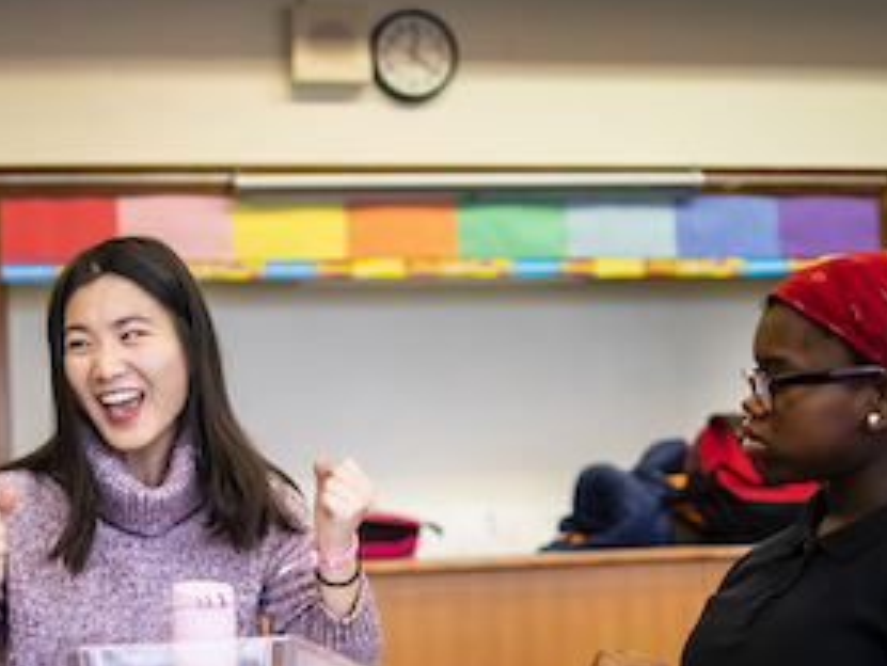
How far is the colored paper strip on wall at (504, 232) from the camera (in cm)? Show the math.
Edge pixels: (457, 229), (566, 229)
Actual size ≈ 34.6 cm
Size in pixels = 566 − 457 = 109 px
Focal length ≈ 1420 px
Depth = focal length × actual size / size in pixels = 1420 × 34.6 / 109 = 450.8 cm
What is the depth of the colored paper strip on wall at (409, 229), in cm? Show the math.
Edge pixels: (347, 229), (456, 229)
Actual size ≈ 34.2 cm
Size in pixels = 456 − 347 = 109 px
Depth = focal length × actual size / size in pixels = 1420 × 34.2 / 109 = 445.5 cm
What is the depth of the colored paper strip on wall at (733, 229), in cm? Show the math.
Edge pixels: (676, 226), (777, 225)
Actual size ≈ 32.9 cm
Size in pixels = √((777 − 676)² + (226 − 225)²) = 101 px
Depth = focal length × actual size / size in pixels = 1420 × 32.9 / 101 = 462.6 cm
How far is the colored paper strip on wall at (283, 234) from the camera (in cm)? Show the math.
Edge pixels: (232, 229), (347, 229)
Actual size ≈ 35.7 cm
Size in pixels = 347 − 232 = 115 px
Depth = focal length × actual size / size in pixels = 1420 × 35.7 / 115 = 440.8 cm
